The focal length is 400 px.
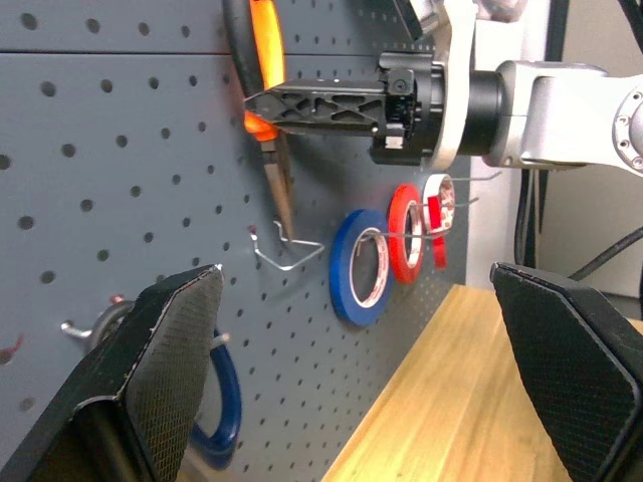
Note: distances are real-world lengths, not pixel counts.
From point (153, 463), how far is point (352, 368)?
1.180 ft

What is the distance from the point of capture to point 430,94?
210mm

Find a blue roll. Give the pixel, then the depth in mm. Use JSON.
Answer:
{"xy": [357, 266], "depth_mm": 375}

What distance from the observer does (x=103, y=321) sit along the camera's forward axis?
0.574 ft

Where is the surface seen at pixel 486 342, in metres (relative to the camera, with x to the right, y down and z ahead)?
(0.234, 0.138, 0.554)

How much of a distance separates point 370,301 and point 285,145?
0.667 ft

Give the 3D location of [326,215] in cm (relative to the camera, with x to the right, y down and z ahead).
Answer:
(0.5, -2.4, 31.9)

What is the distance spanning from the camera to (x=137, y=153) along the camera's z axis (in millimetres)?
181

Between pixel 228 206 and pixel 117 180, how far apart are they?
6.8 cm

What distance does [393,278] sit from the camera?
0.450 meters

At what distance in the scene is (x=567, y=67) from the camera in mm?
211

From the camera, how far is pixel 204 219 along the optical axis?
0.721 feet

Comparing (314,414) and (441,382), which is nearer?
(314,414)

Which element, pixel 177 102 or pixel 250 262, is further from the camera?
pixel 250 262

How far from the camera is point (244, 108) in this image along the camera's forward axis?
0.227m

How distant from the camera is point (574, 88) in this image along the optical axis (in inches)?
8.22

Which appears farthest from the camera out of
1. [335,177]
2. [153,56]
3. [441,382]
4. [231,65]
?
[441,382]

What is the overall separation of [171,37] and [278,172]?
91 mm

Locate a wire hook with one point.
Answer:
(287, 251)
